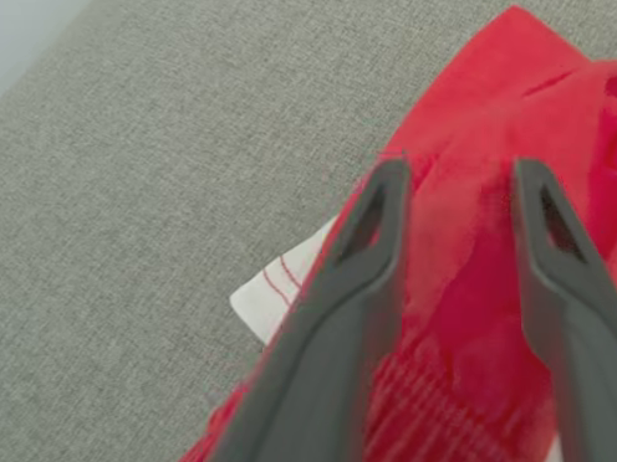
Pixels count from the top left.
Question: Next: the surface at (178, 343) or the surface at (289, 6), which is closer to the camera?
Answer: surface at (178, 343)

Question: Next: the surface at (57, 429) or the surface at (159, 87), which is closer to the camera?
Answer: surface at (57, 429)

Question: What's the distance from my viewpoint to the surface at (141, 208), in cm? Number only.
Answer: 21.5

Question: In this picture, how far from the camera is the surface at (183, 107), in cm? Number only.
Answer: 22.5

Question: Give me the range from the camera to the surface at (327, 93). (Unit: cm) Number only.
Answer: 20.3

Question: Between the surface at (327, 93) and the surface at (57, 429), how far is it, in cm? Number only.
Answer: 12.6

